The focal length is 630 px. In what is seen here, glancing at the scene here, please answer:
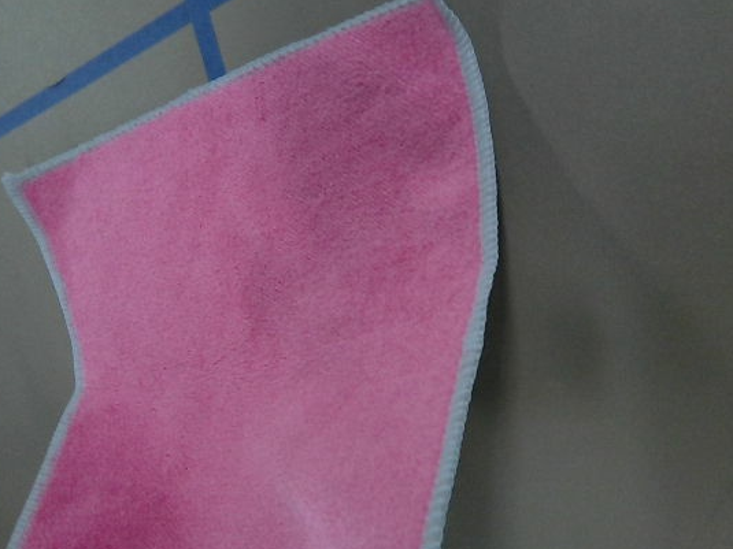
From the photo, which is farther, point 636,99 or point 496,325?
point 496,325

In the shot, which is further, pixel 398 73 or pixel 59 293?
pixel 59 293

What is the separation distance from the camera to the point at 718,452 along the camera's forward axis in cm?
21.0

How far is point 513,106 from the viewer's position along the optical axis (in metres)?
0.23

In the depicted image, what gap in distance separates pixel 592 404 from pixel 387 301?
86mm

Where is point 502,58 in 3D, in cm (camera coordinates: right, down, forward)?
(4.9, -7.8, 22.8)

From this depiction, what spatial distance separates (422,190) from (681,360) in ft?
0.36

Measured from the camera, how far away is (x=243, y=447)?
27.3cm

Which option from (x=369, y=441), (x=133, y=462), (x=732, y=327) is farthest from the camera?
(x=133, y=462)

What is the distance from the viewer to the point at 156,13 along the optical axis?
293 mm

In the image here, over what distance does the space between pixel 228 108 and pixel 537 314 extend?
0.16 meters

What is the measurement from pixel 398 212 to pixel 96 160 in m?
0.16

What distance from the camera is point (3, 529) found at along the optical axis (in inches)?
15.22

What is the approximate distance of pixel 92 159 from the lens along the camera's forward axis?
1.038 feet

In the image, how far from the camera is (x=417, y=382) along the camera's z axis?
238 millimetres

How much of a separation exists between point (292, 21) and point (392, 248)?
103mm

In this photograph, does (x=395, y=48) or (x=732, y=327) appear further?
(x=395, y=48)

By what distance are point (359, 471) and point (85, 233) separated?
7.71 inches

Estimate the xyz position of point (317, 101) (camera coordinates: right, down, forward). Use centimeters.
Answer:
(-2.0, -7.0, 25.9)

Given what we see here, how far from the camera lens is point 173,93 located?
295mm

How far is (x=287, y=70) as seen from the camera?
0.26 meters

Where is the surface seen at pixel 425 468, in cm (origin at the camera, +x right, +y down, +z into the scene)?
(1.9, 6.4, 20.6)

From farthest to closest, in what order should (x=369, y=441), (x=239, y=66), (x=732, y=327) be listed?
(x=239, y=66), (x=369, y=441), (x=732, y=327)
